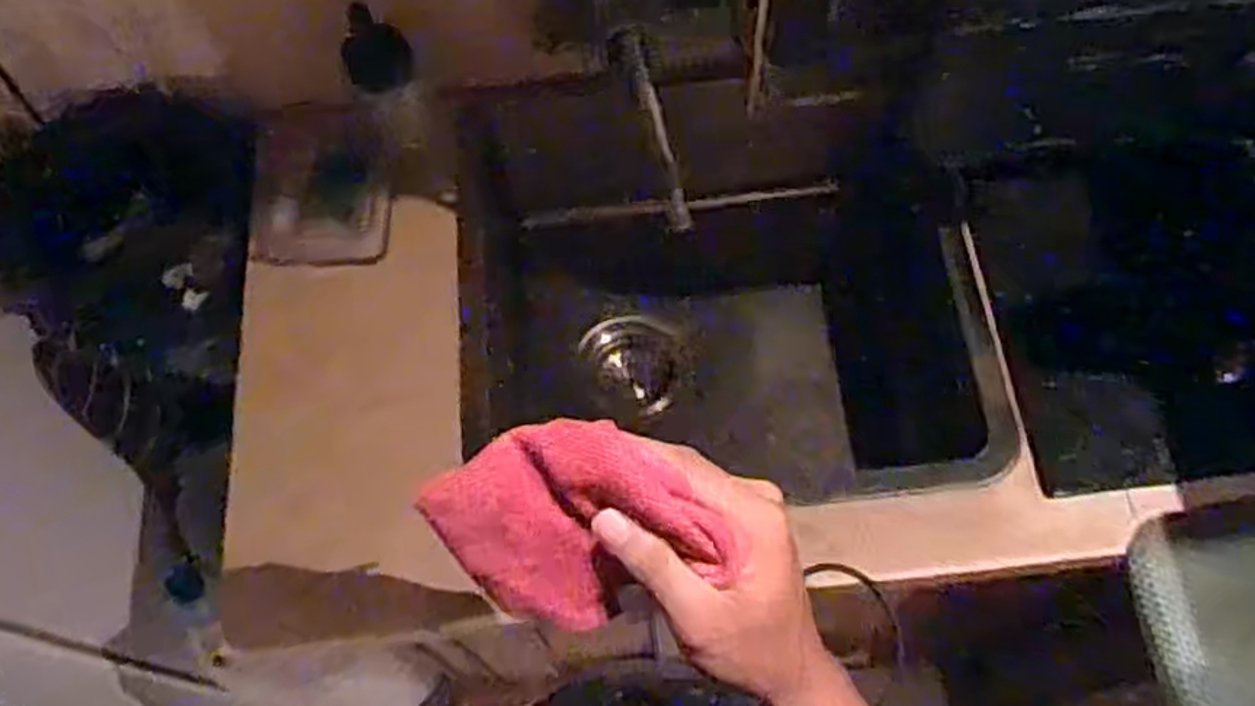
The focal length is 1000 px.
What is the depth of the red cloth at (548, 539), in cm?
44.3
